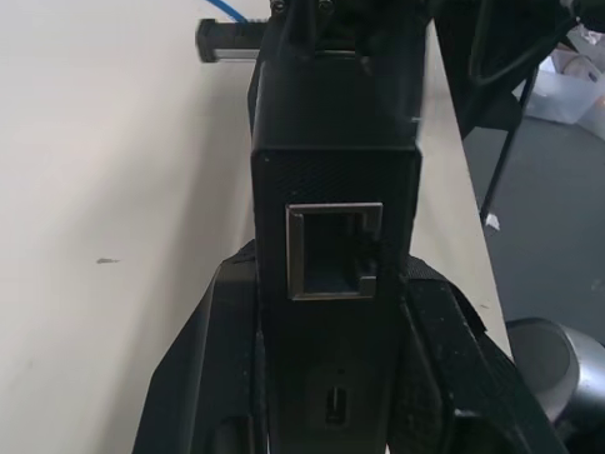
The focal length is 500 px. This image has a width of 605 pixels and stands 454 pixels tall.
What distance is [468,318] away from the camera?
0.074m

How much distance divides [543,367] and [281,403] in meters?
0.371

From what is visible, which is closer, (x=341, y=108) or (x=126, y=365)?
(x=341, y=108)

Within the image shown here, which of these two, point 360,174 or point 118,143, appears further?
point 118,143

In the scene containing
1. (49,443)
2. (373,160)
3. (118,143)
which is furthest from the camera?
(118,143)

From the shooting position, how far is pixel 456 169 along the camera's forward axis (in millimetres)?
316

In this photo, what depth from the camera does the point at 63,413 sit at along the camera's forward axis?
14.1 centimetres

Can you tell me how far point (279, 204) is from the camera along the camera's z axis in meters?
0.065

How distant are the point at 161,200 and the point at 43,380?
0.089 meters

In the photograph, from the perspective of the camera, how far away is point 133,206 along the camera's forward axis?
204 millimetres

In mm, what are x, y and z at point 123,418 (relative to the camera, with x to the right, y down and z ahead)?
(-54, 57, 145)

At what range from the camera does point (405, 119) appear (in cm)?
6.7

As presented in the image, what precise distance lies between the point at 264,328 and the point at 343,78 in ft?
0.130

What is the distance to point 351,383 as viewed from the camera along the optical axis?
0.243ft

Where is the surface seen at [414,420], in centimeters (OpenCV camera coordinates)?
(1.5, 2.7, 6.9)

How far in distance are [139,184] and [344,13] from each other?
0.488 ft

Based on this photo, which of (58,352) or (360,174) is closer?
(360,174)

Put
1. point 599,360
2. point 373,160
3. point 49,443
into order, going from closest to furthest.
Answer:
point 373,160
point 49,443
point 599,360

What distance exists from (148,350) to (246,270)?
9.7cm

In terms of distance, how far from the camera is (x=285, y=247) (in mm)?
67

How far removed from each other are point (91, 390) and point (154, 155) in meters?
0.117

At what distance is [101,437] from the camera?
0.140 meters

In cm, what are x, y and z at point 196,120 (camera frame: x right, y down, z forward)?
(-5.6, -5.6, 25.6)
